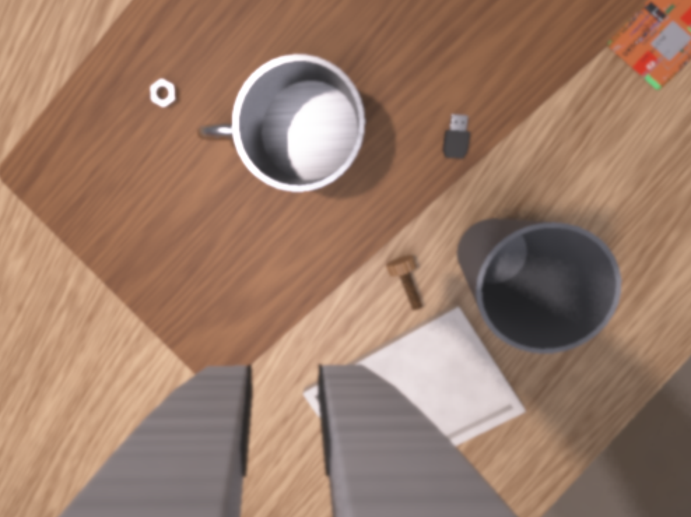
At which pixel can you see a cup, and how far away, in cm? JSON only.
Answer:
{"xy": [540, 281], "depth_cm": 37.9}

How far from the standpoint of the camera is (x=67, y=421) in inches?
17.95

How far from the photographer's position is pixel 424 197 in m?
0.402

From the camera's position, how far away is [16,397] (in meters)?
0.451

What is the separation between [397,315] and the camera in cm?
42.6

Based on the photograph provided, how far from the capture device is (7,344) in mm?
439

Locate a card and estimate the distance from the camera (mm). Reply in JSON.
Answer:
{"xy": [681, 18], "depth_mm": 371}

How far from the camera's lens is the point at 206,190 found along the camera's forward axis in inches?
15.81

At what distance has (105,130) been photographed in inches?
15.38

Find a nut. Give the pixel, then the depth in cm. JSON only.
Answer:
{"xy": [157, 92], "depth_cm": 37.8}

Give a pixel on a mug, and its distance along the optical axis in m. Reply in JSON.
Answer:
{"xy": [295, 123], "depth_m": 0.385}

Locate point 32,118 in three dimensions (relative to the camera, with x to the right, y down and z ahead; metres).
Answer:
(-0.283, -0.129, 0.390)

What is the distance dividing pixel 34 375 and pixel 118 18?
35.4 cm

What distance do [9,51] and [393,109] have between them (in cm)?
34.3

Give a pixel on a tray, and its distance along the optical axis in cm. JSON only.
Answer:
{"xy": [442, 376], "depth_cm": 43.5}

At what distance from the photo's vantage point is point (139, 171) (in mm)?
398

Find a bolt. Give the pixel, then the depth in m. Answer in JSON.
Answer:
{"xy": [406, 278], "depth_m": 0.401}

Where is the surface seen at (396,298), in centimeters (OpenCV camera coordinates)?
(4.4, 3.4, 42.3)
